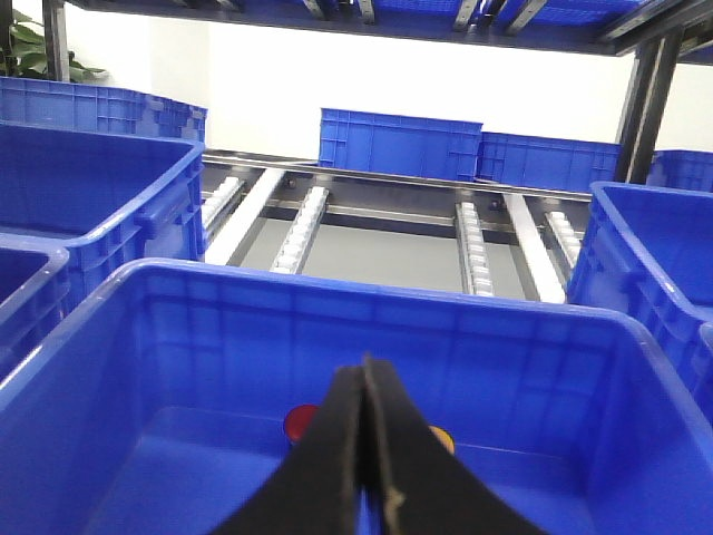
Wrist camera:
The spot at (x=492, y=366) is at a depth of 468 millimeters.
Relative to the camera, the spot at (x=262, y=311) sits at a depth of 464 millimeters.
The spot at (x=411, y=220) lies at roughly 1064 millimeters from the camera.
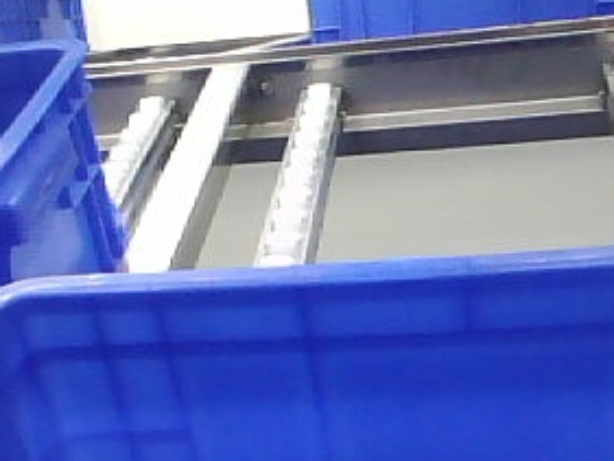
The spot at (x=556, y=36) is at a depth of 1018 millimeters.
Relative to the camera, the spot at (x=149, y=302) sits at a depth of 456 millimeters.
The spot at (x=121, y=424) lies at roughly 491 millimeters from the camera.
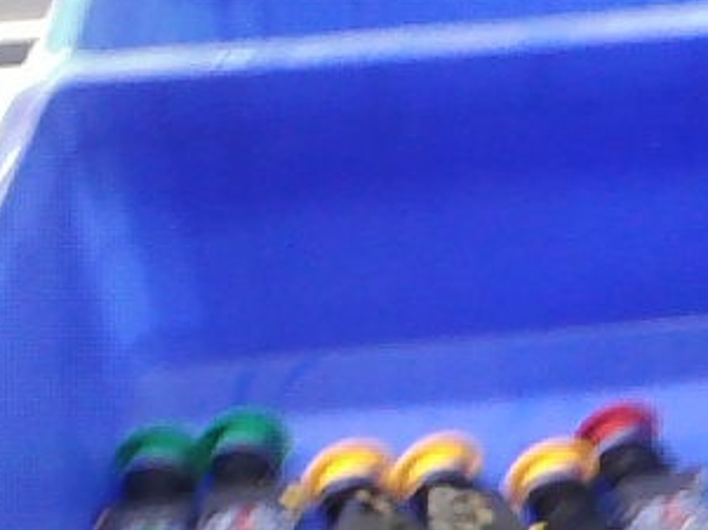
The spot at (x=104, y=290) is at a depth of 516 millimeters.
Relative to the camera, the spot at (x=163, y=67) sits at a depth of 487 millimeters.
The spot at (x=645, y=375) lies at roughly 539 millimeters from the camera.
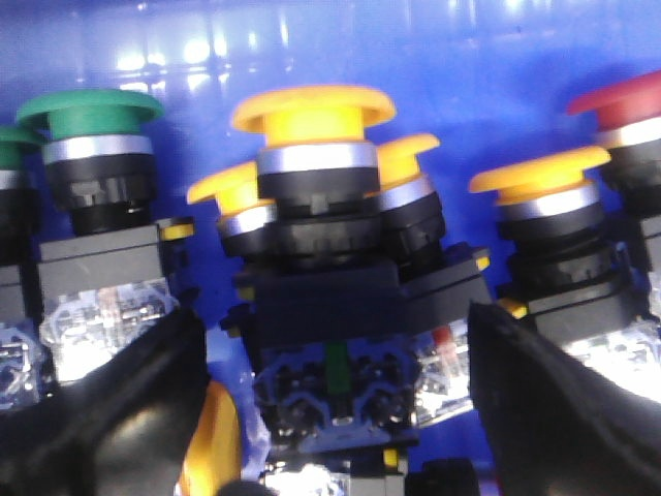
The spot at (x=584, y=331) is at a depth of 138 millimeters.
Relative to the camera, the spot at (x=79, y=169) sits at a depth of 132 millimeters.
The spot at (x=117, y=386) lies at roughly 79 millimeters from the camera.
